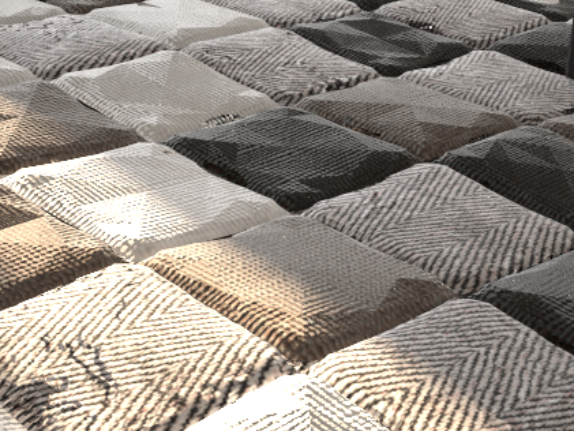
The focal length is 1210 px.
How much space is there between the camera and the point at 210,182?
0.62 metres

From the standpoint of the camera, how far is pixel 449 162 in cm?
66

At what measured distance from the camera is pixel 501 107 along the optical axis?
75 cm

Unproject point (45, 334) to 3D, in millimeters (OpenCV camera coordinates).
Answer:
(-93, 45, 470)

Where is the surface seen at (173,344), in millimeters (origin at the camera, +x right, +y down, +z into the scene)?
(-43, 48, 469)

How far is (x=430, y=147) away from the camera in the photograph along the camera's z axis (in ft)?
2.23

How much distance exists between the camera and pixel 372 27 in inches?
34.5

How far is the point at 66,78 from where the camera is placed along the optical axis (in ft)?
2.38

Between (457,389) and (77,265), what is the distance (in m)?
0.17

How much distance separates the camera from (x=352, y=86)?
2.51ft

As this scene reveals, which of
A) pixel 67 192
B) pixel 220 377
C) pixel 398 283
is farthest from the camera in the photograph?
pixel 67 192

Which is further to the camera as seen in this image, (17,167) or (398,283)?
(17,167)

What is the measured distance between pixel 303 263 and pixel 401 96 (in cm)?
23

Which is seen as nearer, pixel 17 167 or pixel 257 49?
pixel 17 167

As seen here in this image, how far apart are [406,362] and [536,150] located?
0.81 ft

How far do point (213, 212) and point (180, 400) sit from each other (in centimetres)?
16

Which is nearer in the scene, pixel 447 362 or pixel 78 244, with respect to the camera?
pixel 447 362

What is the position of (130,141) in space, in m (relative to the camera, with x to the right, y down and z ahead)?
(-0.09, -0.04, 0.66)

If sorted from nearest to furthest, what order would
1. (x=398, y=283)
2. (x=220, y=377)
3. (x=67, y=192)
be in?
(x=220, y=377) → (x=398, y=283) → (x=67, y=192)

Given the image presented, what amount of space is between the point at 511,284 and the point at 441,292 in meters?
0.04

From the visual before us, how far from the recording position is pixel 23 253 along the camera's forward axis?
527mm

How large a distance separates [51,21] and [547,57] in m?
0.35

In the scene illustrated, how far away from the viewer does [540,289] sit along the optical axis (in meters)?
0.54
